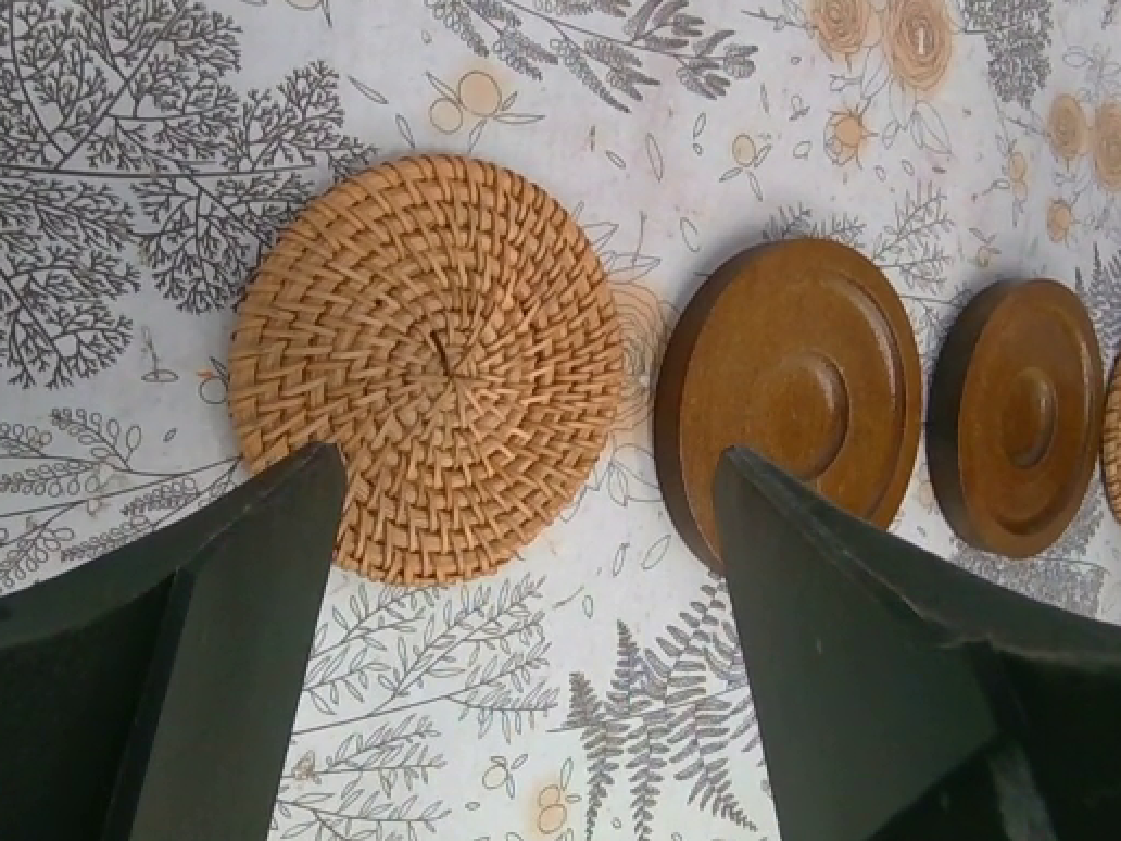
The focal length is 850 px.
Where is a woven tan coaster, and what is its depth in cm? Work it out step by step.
Location: (426, 390)
Edge pixels: (294, 220), (565, 505)
Size in the image = sqrt((565 - 294)^2 + (505 - 220)^2) = 393 px
Physical size ≈ 9.5 cm
Distance = focal length * physical size / size in the image = 850 * 9.5 / 393 = 20.5 cm
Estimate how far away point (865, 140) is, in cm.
28.1
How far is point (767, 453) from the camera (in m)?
0.253
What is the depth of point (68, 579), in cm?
8.7
